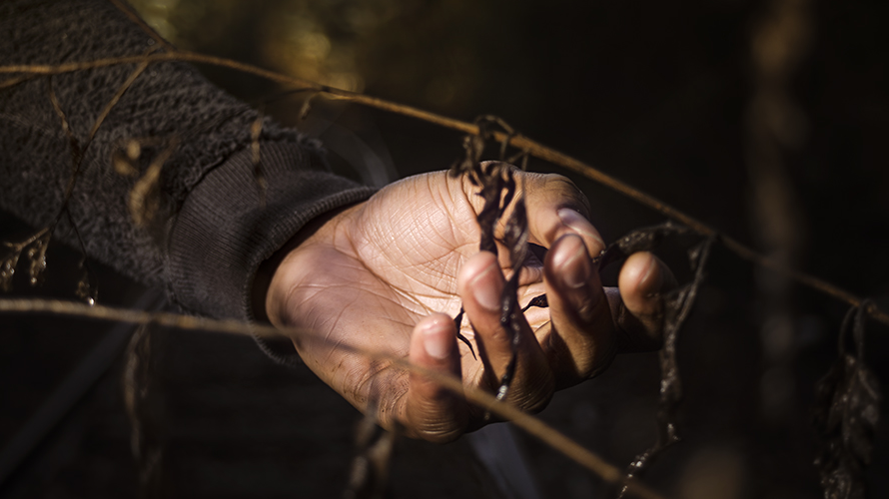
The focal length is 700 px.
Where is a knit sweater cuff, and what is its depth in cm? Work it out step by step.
Location: (247, 224)
Opposite edges: (173, 293), (319, 158)
Apparent span = sqrt((319 - 173)^2 + (293 - 158)^2) = 199 px
Physical span ≈ 7.5 cm
Distance from the camera = focal length * physical span / apparent span = 700 * 7.5 / 199 = 26.4 cm
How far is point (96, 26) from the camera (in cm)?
26.8
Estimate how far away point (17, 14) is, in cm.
26.8
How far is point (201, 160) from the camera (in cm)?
26.4
